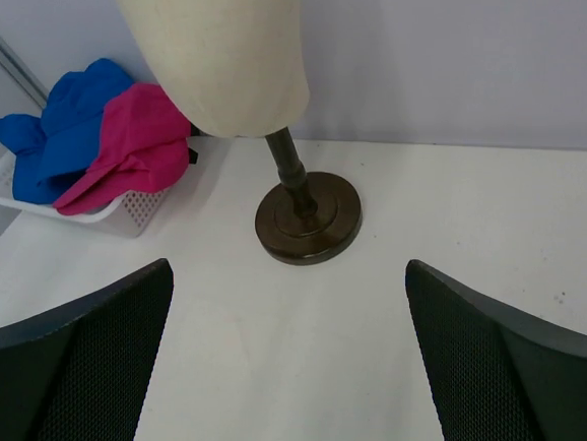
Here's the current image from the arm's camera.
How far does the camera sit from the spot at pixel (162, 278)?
0.139 meters

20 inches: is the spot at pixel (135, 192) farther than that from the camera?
yes

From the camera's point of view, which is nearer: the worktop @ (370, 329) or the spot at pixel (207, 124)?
the spot at pixel (207, 124)

